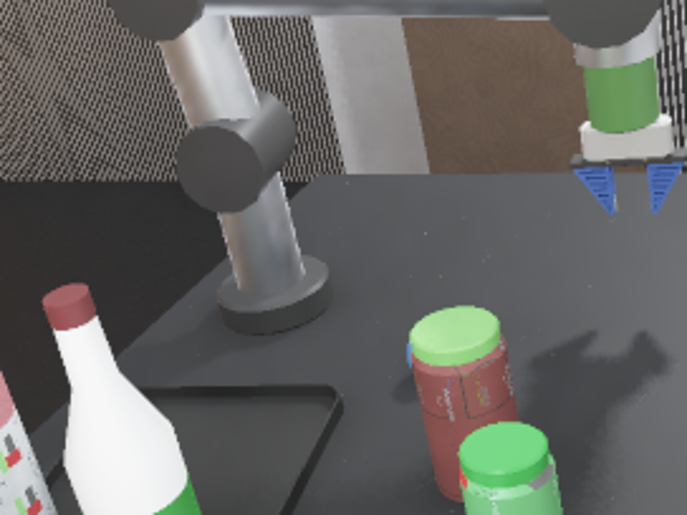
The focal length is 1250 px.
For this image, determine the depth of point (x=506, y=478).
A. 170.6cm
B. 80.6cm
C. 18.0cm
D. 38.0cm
B.
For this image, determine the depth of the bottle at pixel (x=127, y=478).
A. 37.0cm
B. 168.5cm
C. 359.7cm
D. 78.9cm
D.
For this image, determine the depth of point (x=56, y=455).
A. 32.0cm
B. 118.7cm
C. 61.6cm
B.
